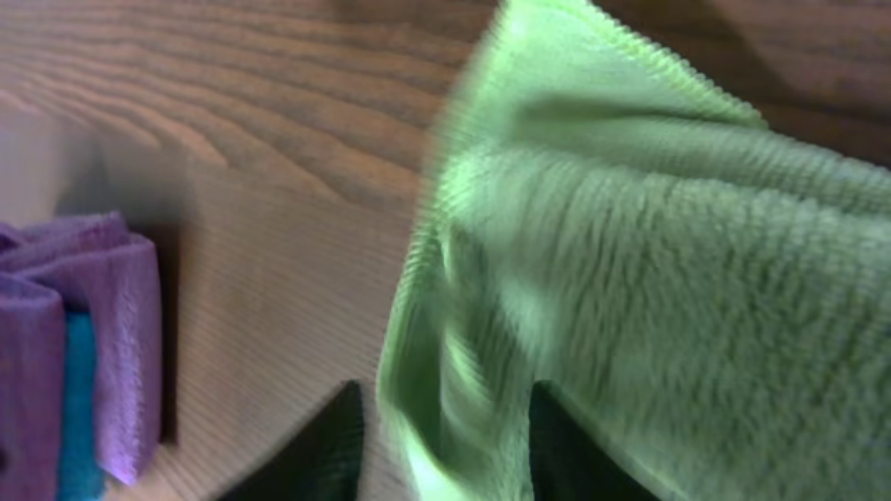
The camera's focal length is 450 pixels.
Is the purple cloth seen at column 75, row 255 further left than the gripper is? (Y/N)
Y
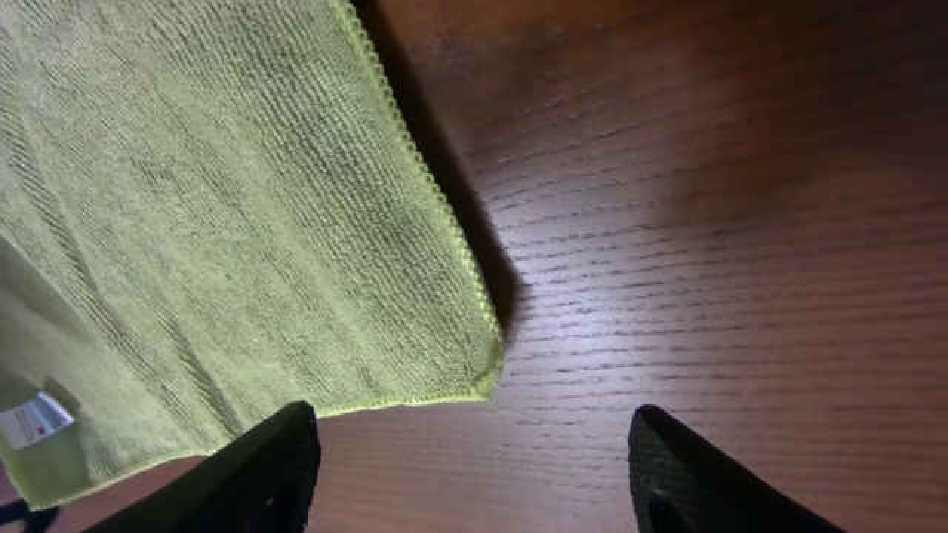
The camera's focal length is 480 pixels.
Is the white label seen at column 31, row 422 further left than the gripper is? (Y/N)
Y
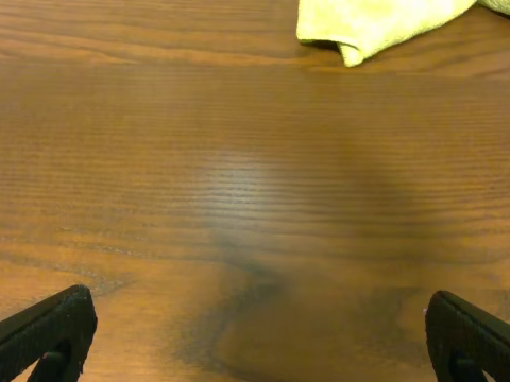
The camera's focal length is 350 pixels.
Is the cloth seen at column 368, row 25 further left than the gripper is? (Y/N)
N
